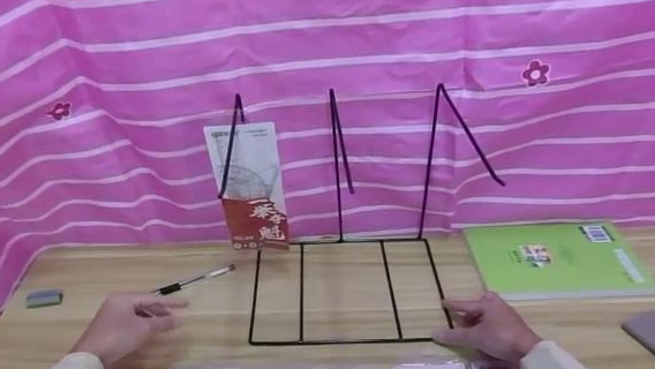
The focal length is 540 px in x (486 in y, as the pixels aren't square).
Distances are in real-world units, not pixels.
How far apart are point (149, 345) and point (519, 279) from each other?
19.47 inches

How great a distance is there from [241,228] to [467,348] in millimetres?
328

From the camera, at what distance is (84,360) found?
461 millimetres

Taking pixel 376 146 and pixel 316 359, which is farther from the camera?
pixel 376 146

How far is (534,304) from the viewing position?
27.25 inches

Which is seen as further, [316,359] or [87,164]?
[87,164]

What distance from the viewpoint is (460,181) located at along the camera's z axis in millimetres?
735

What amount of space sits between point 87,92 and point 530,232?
65.6 centimetres

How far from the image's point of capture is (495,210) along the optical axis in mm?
808

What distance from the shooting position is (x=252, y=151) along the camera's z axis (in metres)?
0.637

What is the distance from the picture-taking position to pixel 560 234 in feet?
2.632

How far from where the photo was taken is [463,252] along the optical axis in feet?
2.592

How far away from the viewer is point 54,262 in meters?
0.778

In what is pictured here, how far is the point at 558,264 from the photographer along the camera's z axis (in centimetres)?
75.1

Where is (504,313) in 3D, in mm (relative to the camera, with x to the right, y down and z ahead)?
(194, 158, 590)

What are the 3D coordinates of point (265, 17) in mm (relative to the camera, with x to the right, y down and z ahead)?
(-70, -205, 620)

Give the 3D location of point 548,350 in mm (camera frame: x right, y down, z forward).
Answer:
(204, 170, 495)

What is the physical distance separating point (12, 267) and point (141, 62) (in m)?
0.399

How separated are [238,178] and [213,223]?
0.143 meters

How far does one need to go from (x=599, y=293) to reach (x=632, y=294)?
0.041m
